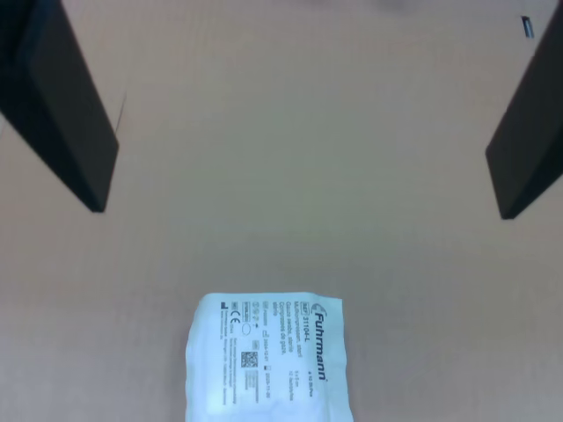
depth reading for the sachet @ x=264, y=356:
27.4 cm.
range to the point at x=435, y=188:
37.8 cm.
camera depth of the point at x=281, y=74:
41.5 cm.
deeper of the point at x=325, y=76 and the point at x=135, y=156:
The point at x=325, y=76.
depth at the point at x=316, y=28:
44.4 cm.
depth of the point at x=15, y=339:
29.4 cm.
